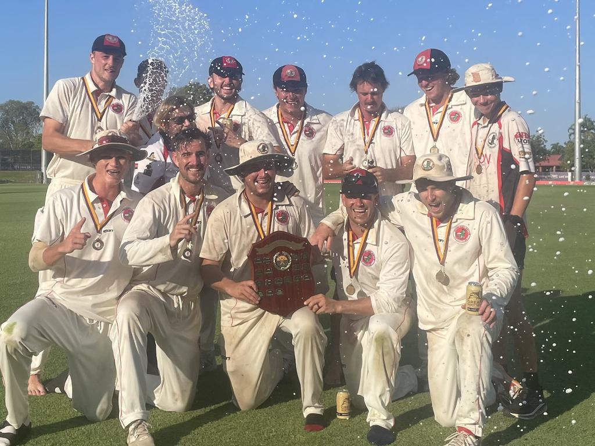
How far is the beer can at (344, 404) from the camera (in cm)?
515.2
